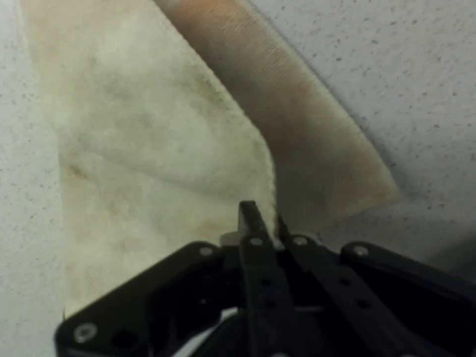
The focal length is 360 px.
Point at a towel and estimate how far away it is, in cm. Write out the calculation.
Location: (200, 123)
Opposite edges: (59, 156), (347, 114)
Span in pixels = √((347 - 59)² + (156 - 114)²) = 291 px
Real span ≈ 18.5 cm
Depth = focal length × real span / span in pixels = 360 × 18.5 / 291 = 22.9 cm
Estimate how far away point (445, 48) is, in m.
0.190
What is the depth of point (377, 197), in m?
0.221
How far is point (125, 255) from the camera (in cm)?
26.1
